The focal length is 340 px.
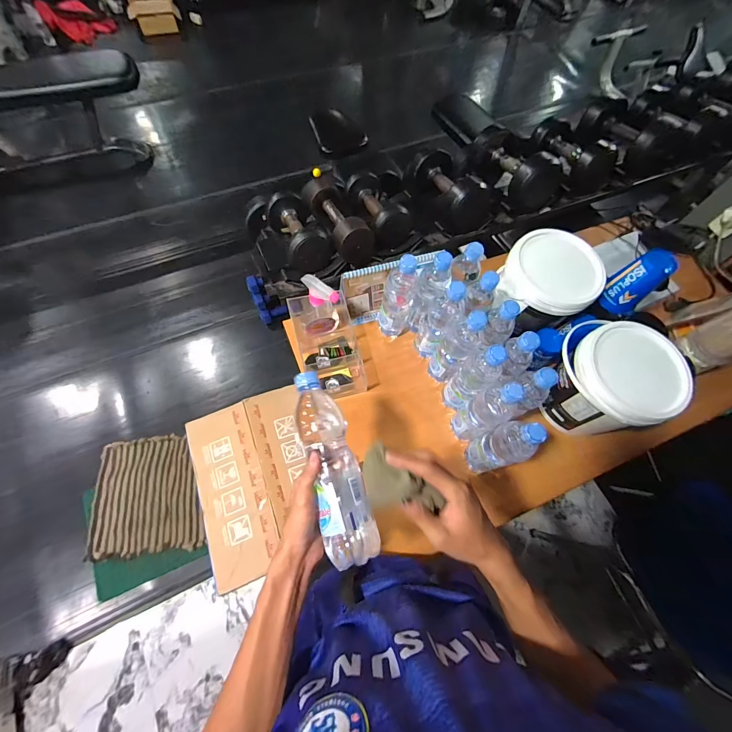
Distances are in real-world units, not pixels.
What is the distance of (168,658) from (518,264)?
169.0cm

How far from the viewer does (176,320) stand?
1.783 m

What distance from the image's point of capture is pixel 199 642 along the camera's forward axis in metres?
1.246

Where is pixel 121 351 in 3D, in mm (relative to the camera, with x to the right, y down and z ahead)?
(-1250, -75, 1739)

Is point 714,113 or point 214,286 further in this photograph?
point 214,286

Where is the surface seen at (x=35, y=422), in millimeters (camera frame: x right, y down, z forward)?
(-1490, 255, 1536)

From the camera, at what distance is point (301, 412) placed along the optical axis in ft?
1.447

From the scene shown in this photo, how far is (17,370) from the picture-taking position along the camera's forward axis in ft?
5.477

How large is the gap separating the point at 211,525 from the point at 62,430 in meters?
1.317

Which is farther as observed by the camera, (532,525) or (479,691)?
(532,525)

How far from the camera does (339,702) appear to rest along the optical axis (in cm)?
26.0

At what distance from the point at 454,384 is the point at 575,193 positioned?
2.732ft

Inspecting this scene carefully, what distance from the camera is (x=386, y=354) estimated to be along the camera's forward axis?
32.46 inches

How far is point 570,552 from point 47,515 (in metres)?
2.173

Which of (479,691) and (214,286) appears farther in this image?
(214,286)

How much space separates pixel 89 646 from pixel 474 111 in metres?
3.329

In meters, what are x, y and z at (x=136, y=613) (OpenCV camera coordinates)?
(-0.850, 0.916, 1.263)

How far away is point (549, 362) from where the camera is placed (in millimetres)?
742

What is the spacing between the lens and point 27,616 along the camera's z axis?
4.179 feet

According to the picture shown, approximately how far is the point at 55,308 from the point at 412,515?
2242mm

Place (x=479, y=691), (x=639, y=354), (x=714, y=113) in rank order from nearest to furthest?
1. (x=479, y=691)
2. (x=639, y=354)
3. (x=714, y=113)

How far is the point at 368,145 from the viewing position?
182.9cm

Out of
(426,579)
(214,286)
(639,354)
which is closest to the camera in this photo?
(426,579)
